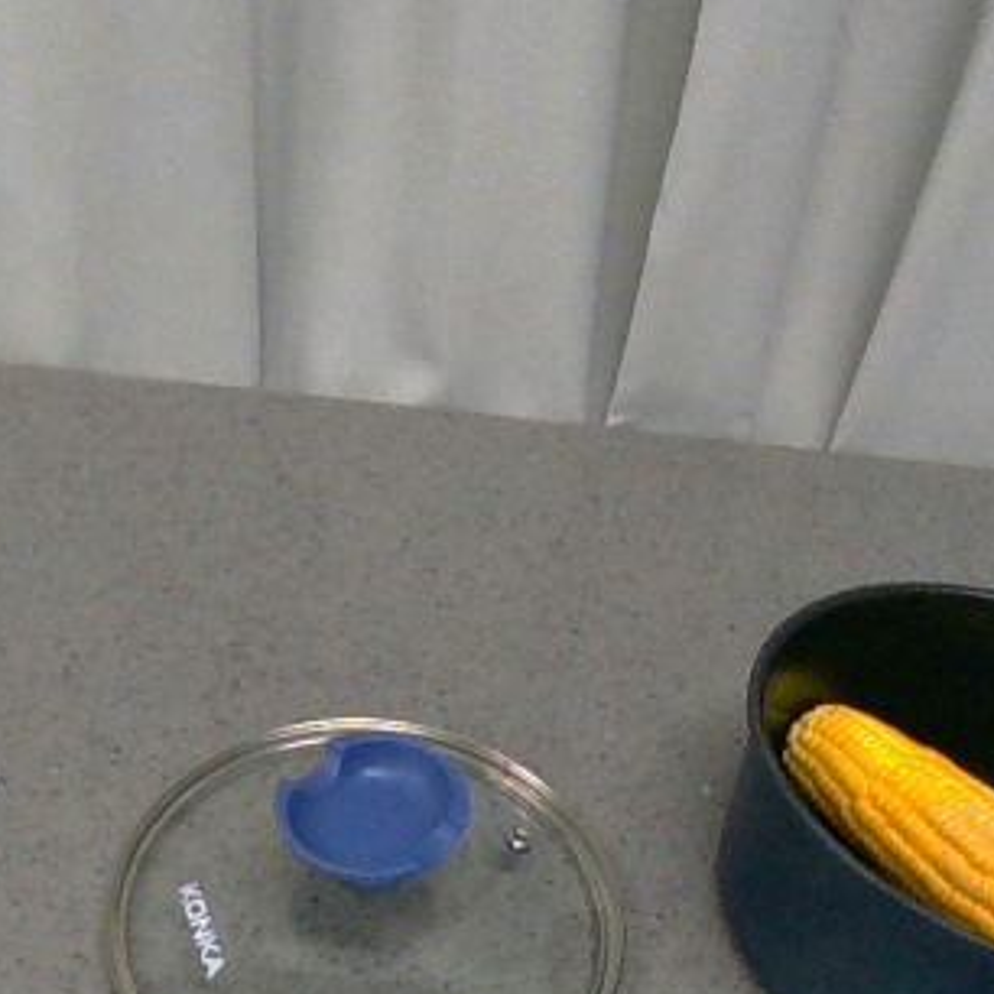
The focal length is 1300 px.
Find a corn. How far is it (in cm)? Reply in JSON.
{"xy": [927, 823], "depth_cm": 39.5}
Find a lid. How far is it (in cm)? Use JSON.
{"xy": [365, 924], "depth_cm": 42.7}
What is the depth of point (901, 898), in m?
0.345
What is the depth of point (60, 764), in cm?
48.4
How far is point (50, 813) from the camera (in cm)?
46.3
